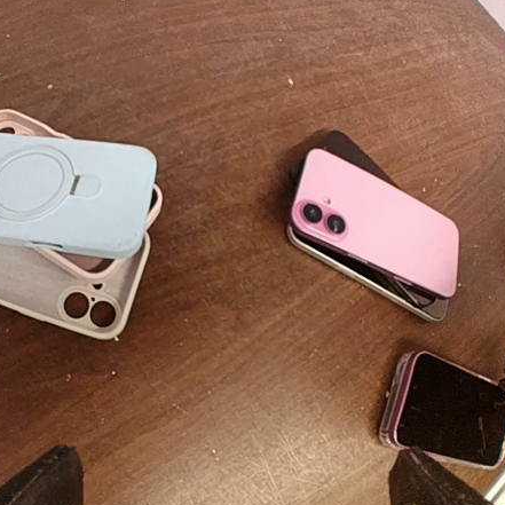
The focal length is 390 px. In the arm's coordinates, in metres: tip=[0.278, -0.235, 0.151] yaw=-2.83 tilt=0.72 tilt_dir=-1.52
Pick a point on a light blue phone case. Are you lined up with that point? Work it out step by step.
Light blue phone case: at (66, 195)
Where the gripper would land if lowered straight down: (186, 419)
Gap right in the picture ~ -0.077 m
Gap up in the picture ~ 0.123 m
Picture right, in the arm's axes = (cos(yaw), sin(yaw)) = (cos(-2.83), sin(-2.83)) = (-0.952, -0.307)
Picture up, in the arm's axes = (-sin(yaw), cos(yaw)) = (0.307, -0.952)
Move = gap right * picture right + gap up * picture up = -0.077 * (-0.952, -0.307) + 0.123 * (0.307, -0.952) = (0.111, -0.093) m
Goal = tip + move = (0.278, -0.235) + (0.111, -0.093) = (0.389, -0.328) m
Distance to move = sqrt(0.111**2 + (-0.093)**2) = 0.145 m
Lined up (within 0.02 m)? 0.145 >= 0.02, so no
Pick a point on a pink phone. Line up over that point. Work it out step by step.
Pink phone: at (346, 208)
Where the gripper would land if lowered straight down: (186, 419)
Gap right in the picture ~ 0.101 m
Gap up in the picture ~ 0.138 m
Picture right, in the arm's axes = (cos(yaw), sin(yaw)) = (cos(-2.83), sin(-2.83)) = (-0.952, -0.307)
Picture up, in the arm's axes = (-sin(yaw), cos(yaw)) = (0.307, -0.952)
Move = gap right * picture right + gap up * picture up = 0.101 * (-0.952, -0.307) + 0.138 * (0.307, -0.952) = (-0.054, -0.162) m
Goal = tip + move = (0.278, -0.235) + (-0.054, -0.162) = (0.224, -0.397) m
Distance to move = sqrt((-0.054)**2 + (-0.162)**2) = 0.171 m
Lined up before moving (within 0.02 m)? 0.171 >= 0.02, so no
